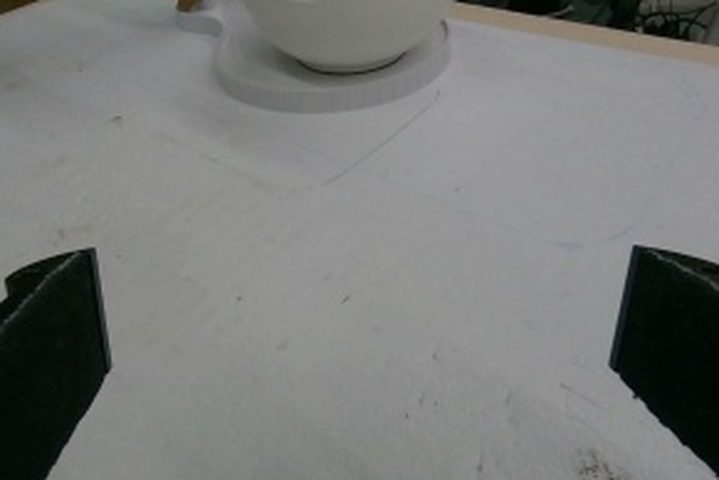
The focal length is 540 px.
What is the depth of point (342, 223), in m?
0.253
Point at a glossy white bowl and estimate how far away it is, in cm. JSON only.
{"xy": [347, 6], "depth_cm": 28.4}
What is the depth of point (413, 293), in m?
0.218
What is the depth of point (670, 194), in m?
0.244
